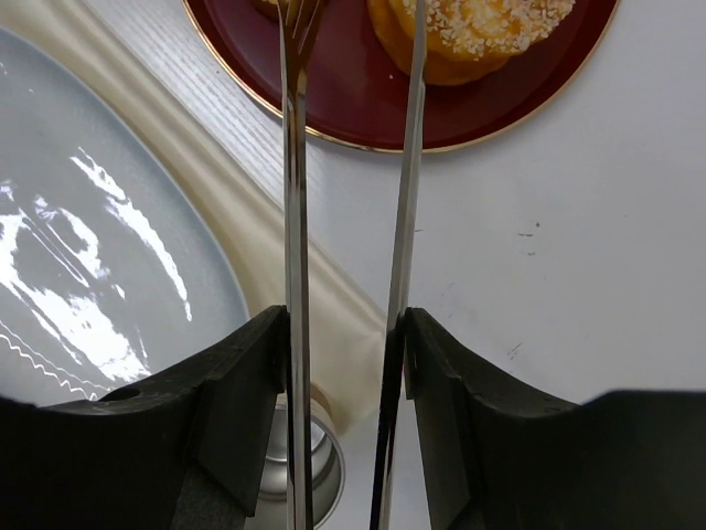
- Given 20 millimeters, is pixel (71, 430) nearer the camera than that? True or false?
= false
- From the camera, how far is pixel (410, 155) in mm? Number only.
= 288
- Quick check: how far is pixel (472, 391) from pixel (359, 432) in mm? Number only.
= 264
